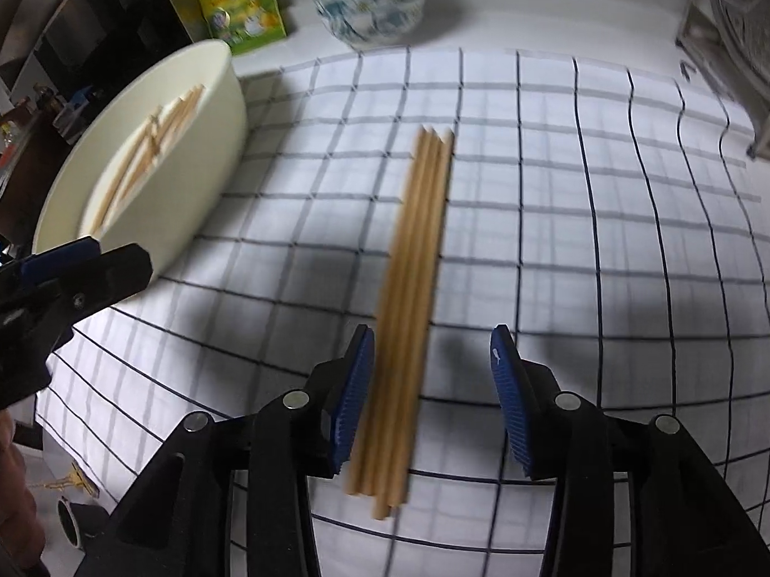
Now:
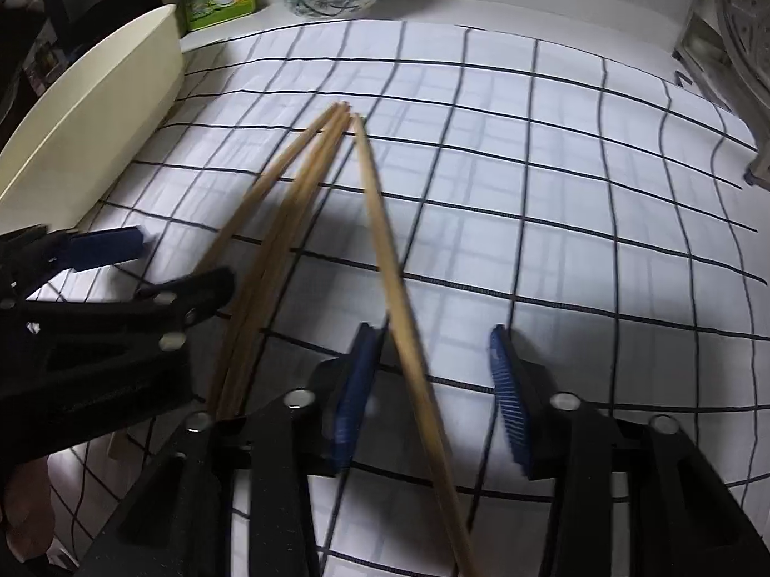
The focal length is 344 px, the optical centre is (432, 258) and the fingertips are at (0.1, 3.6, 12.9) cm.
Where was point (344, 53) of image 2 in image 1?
[411, 79]
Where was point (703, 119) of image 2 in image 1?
[709, 114]
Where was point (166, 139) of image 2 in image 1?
[253, 170]
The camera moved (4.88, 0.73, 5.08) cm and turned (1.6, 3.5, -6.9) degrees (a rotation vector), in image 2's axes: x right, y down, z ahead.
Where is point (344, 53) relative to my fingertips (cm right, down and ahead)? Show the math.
Match in image 1: (411, 79)
Lens distortion: too large to triangulate
Depth by eye ≈ 22.0 cm
Right of the camera ≈ -6.6 cm
Down from the camera ≈ -15.5 cm
From the fingertips = (right, down, depth) - fingertips = (-6.6, -15.5, 22.0) - (0.1, 3.6, 12.9) = (-6.7, -19.1, 9.1) cm
Between the fingers? no
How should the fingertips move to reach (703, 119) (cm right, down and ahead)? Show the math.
Match in image 1: (709, 114)
Lens distortion: noticeable, but triangulation still works here
Corrected for the turn = (709, 114) rotated by (-1.6, -3.5, 6.9) degrees = (687, 162)
Disparity in y = 162 - 119 = 43 px
Pixels from centre = 162 - 258 = -96 px
Depth = (focal length * move down - pixels from centre * move ahead) / disparity = (344 * 0.73 - (-96) * 5.08) / 43 = (251.12 - (-487.68)) / 43 = 738.8 / 43 = 17.2 cm
Right of the camera ≈ 19.3 cm
Down from the camera ≈ -10.0 cm
From the fingertips = (right, down, depth) - fingertips = (19.3, -10.0, 17.2) - (0.1, 3.6, 12.9) = (19.2, -13.6, 4.3) cm
Between the fingers? no
